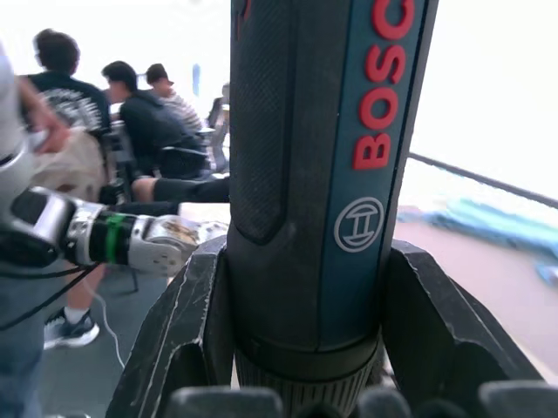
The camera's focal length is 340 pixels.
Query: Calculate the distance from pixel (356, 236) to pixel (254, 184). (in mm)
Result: 22
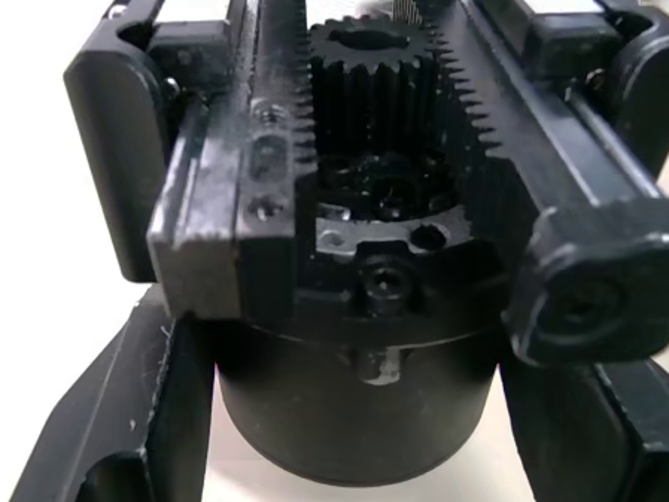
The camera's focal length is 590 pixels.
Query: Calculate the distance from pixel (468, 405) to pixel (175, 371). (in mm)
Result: 44
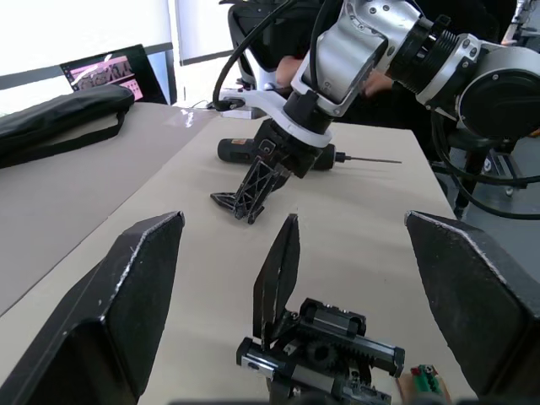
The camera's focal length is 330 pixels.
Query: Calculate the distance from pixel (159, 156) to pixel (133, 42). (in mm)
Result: 818
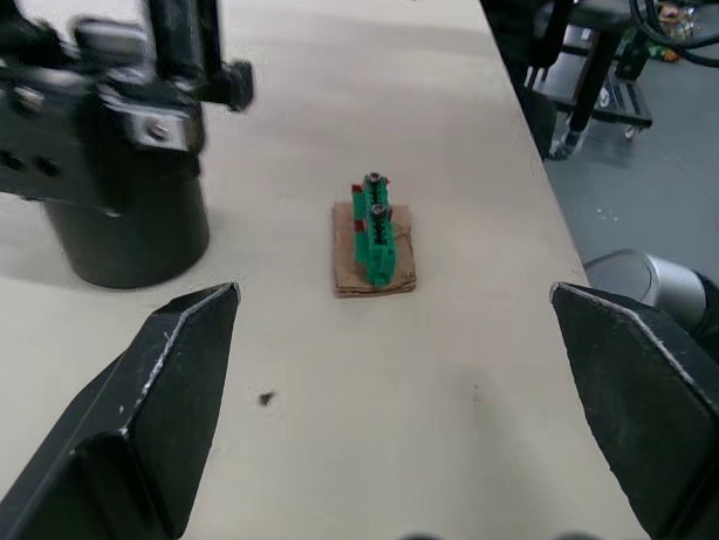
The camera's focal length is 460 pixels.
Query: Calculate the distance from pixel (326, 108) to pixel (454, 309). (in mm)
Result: 157
